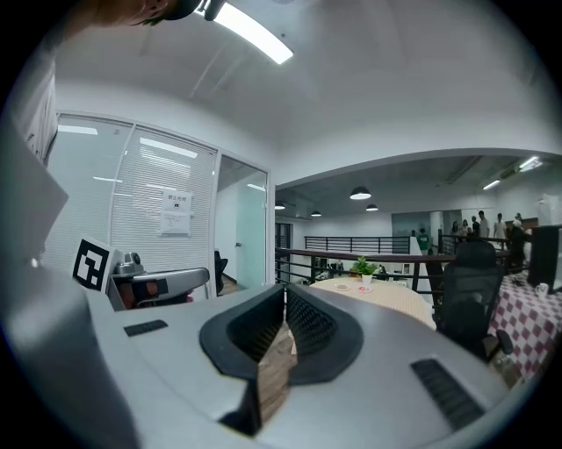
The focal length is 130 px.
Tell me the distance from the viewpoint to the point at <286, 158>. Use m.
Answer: approx. 2.32 m
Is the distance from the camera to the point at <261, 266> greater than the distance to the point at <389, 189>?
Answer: no
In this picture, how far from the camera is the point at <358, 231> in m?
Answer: approx. 6.52 m
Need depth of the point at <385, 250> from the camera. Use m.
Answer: approx. 5.73 m
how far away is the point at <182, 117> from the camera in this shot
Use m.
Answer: approx. 1.18 m
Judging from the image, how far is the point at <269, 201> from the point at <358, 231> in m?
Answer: approx. 6.04 m
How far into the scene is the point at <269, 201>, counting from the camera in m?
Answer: approx. 2.25 m
